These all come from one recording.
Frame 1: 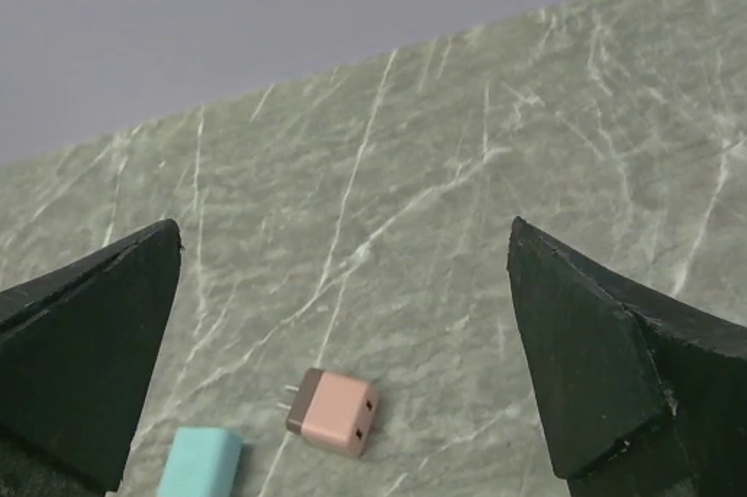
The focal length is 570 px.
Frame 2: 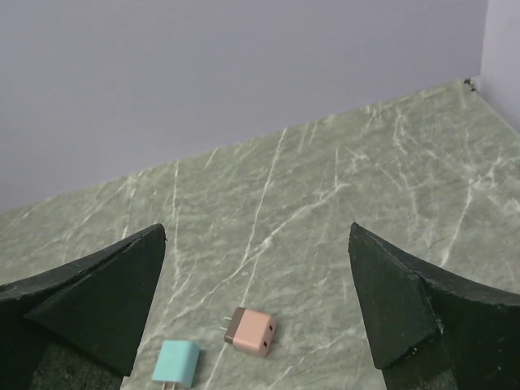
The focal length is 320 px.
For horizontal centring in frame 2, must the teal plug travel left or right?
right
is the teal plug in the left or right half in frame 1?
left
